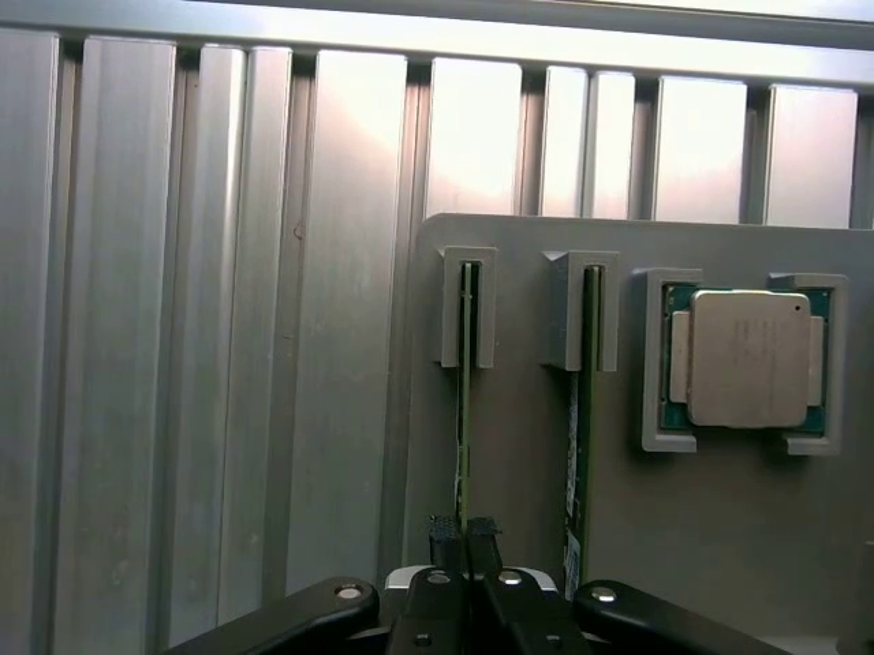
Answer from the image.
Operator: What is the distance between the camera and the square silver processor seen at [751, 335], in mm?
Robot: Approx. 166 millimetres.
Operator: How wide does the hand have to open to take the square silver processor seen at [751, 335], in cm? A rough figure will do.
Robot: Approx. 4 centimetres.
